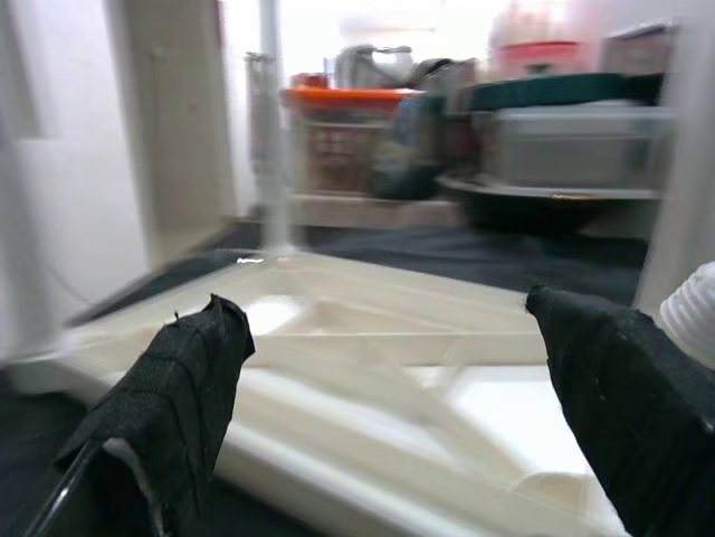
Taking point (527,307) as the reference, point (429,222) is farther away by 92 centimeters.
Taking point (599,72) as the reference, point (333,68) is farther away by 37 centimeters.
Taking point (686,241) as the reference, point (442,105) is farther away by 66 centimeters.
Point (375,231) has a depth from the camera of 83 centimeters.
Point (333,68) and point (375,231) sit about 52 centimeters from each other.
